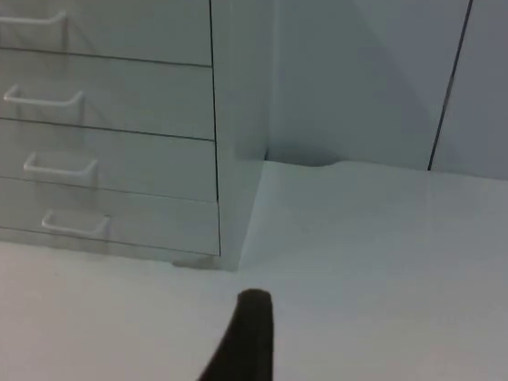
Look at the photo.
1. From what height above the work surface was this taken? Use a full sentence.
The lens's height over the work surface is 17.5 inches.
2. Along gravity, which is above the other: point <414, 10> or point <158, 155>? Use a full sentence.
Of point <414, 10> and point <158, 155>, point <414, 10> is higher.
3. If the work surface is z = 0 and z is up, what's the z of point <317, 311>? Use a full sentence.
Measured up from the work surface, point <317, 311> is at 0.0 inches.
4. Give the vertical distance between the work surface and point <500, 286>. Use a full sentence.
Measured up from the work surface, point <500, 286> is at 0.0 inches.
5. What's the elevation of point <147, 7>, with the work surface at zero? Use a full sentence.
Point <147, 7> is 11.6 inches above the work surface.
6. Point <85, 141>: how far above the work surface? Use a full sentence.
Relative to the work surface, the height of point <85, 141> is 6.2 inches.
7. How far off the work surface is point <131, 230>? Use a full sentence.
Relative to the work surface, the height of point <131, 230> is 1.8 inches.
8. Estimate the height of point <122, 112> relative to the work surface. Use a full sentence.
Point <122, 112> is 7.7 inches above the work surface.
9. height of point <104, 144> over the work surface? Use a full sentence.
Point <104, 144> is 6.2 inches above the work surface.
